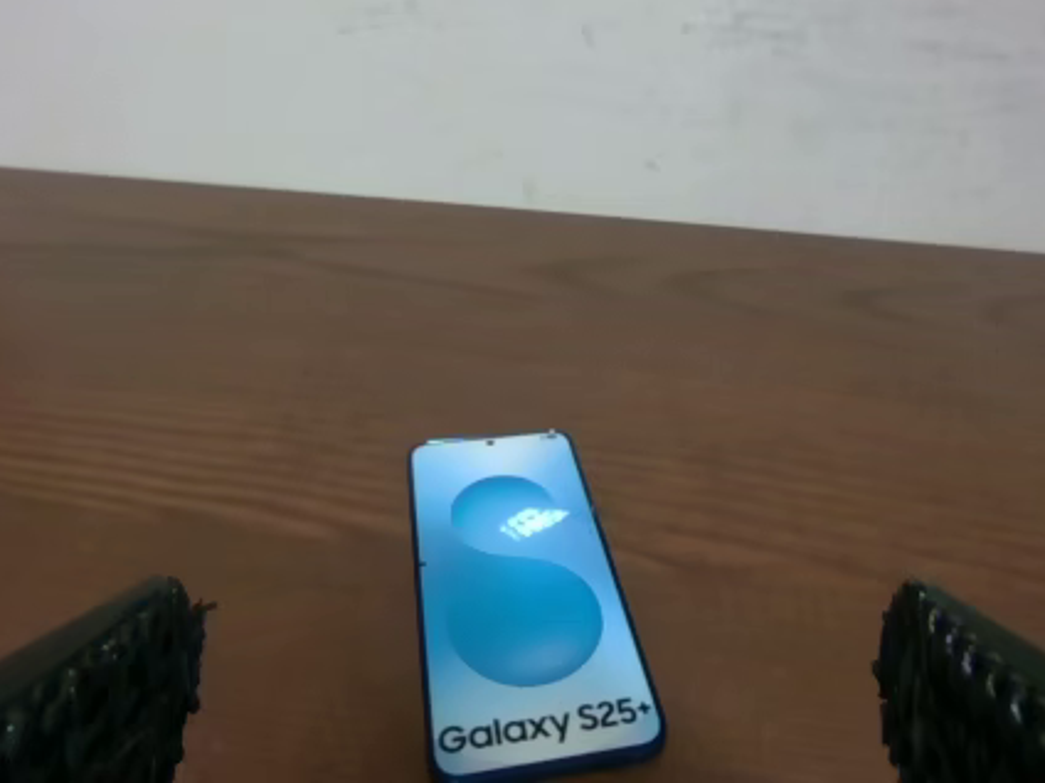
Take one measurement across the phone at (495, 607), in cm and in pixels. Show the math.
True size ≈ 7.3 cm
Opposite edges: (420, 613), (622, 599)
Apparent size = sqrt((622 - 420)^2 + (613 - 599)^2) = 202 px
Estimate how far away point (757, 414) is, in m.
0.411
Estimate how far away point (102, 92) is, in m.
0.604
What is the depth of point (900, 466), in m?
0.380
